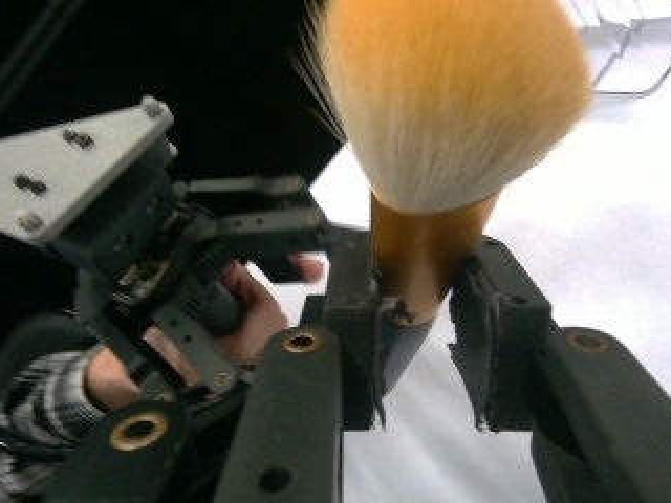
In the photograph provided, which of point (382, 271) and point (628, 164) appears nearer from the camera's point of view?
point (382, 271)

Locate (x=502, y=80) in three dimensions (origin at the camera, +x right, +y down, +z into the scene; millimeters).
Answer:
(23, -23, 60)

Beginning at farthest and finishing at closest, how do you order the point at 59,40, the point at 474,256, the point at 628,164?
the point at 59,40, the point at 628,164, the point at 474,256

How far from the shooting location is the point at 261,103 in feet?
2.822

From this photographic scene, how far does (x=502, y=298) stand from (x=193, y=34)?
843 mm

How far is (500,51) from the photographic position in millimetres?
59

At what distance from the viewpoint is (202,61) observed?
807mm

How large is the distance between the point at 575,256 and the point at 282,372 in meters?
0.205

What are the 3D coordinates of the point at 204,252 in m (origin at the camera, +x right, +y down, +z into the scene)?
(-0.057, 0.000, 0.204)

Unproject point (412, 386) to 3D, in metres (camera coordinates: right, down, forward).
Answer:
(0.045, 0.079, 0.262)

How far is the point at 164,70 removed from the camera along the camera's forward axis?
787mm

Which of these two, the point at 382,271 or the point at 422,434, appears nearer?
the point at 382,271

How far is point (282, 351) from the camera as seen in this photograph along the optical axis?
72 millimetres

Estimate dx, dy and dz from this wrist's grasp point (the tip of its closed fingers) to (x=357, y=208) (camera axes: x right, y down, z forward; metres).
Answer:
(0.003, -0.046, 0.310)

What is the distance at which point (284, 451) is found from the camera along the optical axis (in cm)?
5.3

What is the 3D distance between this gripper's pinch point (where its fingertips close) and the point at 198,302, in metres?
0.119

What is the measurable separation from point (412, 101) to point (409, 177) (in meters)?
0.012

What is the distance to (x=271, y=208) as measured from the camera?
21.1 centimetres

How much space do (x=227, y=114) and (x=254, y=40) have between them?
0.449 feet

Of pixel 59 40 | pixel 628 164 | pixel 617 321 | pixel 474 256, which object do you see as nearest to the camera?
pixel 474 256

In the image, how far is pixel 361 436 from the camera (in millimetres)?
272

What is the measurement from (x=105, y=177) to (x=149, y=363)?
2.75 inches

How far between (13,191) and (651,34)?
0.335m

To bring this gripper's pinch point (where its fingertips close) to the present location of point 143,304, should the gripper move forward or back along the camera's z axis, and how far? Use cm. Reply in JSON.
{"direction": "forward", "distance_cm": 7.9}

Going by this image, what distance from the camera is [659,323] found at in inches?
7.01

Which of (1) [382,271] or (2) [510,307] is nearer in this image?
(2) [510,307]

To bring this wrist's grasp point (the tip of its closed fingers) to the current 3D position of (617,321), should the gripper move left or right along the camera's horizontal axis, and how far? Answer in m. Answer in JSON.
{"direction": "right", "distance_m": 0.107}
